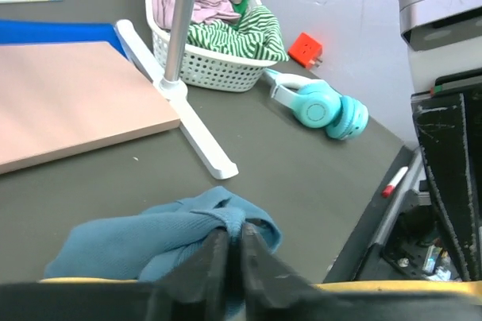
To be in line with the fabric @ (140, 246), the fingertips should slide 4.8 cm to the left.
